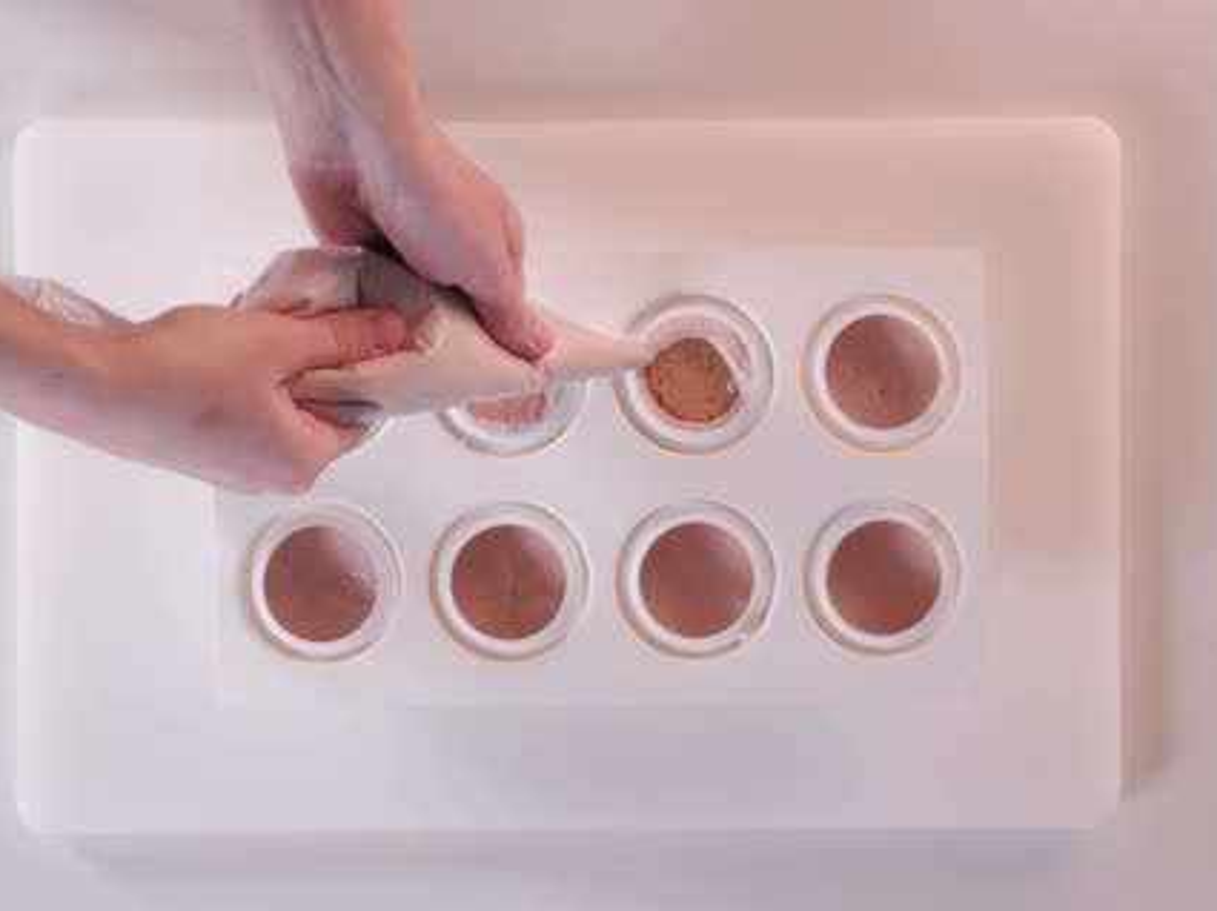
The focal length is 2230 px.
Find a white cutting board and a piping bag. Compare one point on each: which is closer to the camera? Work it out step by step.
White cutting board: pixel (591, 757), depth ≈ 89.1 cm
Piping bag: pixel (428, 339), depth ≈ 76.0 cm
Comparison: 76.0 < 89.1
Closer: piping bag
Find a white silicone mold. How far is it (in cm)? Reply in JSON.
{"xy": [660, 491], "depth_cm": 86.9}
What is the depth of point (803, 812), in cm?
89.3
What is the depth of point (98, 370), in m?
0.66
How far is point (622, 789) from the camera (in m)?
0.89
